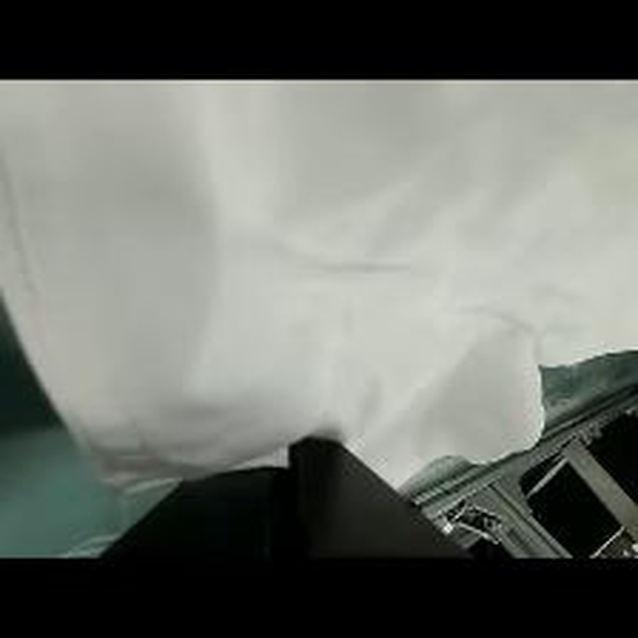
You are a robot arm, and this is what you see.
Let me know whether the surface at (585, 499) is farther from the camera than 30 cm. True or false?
true
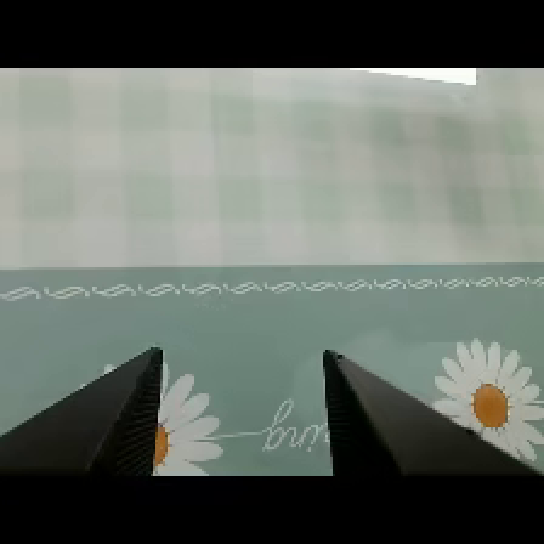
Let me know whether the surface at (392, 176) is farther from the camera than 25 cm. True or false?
true
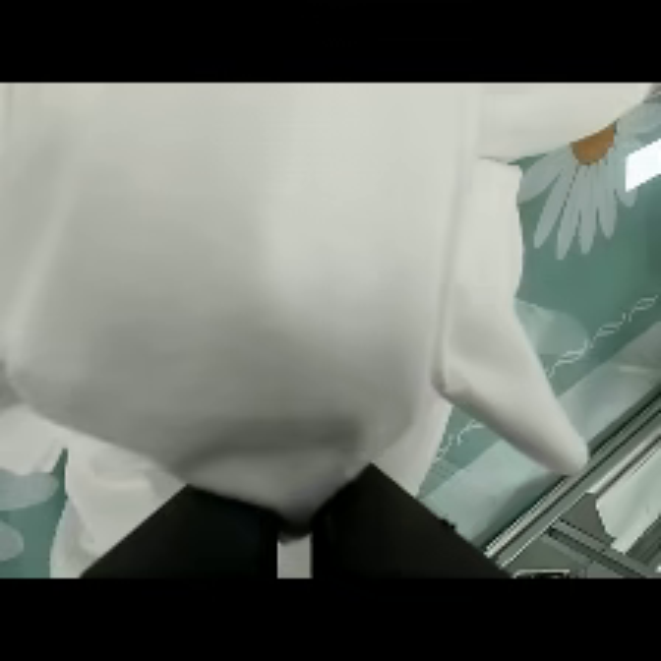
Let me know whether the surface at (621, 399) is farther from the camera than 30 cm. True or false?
true
